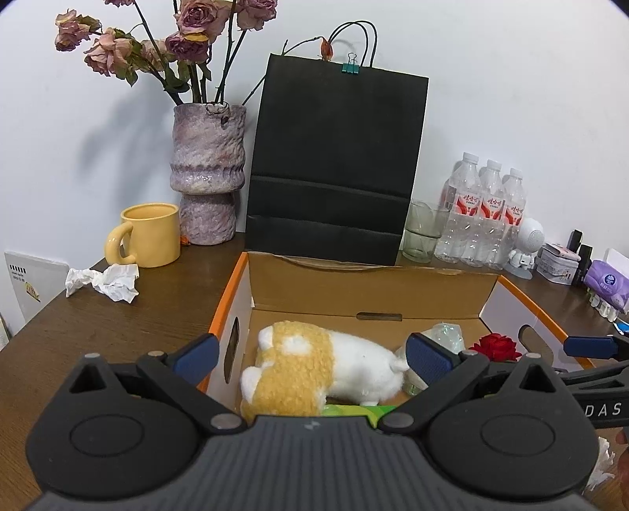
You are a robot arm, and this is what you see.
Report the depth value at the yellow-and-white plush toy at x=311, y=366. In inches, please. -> Approximately 7.5 inches
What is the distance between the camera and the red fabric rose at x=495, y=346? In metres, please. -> Approximately 0.238 metres
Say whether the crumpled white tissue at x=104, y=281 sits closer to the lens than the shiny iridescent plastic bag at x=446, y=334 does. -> No
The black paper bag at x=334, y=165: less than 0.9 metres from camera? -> Yes
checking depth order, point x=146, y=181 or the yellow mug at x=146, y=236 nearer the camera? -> The yellow mug at x=146, y=236
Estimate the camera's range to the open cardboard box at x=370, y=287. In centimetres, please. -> Approximately 33.1 centimetres
